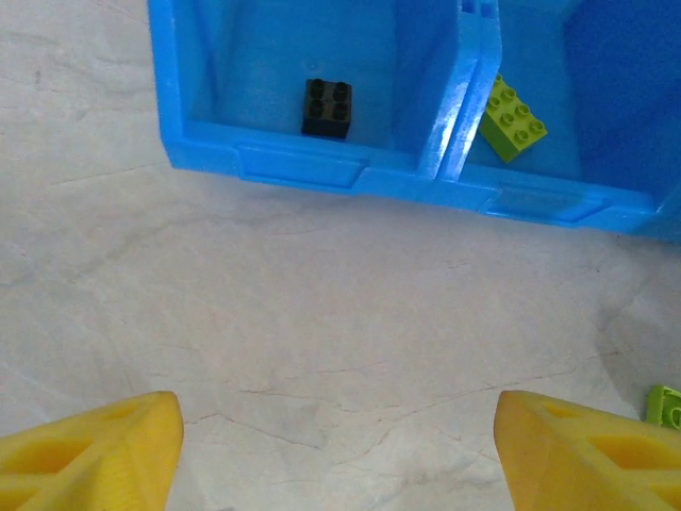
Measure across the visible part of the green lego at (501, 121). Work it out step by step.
Real span ≈ 3.6 cm
Edge pixels: (484, 136), (523, 103)
Apparent span = sqrt((523 - 484)^2 + (136 - 103)^2) = 51 px
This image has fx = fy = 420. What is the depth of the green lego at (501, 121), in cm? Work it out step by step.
Distance = focal length * real span / apparent span = 420 * 3.6 / 51 = 29.6 cm
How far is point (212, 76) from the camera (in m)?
0.265
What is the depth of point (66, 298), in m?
0.238
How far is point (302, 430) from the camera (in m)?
0.236
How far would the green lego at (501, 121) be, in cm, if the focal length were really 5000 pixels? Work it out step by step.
Distance = focal length * real span / apparent span = 5000 * 3.6 / 51 = 352.9 cm
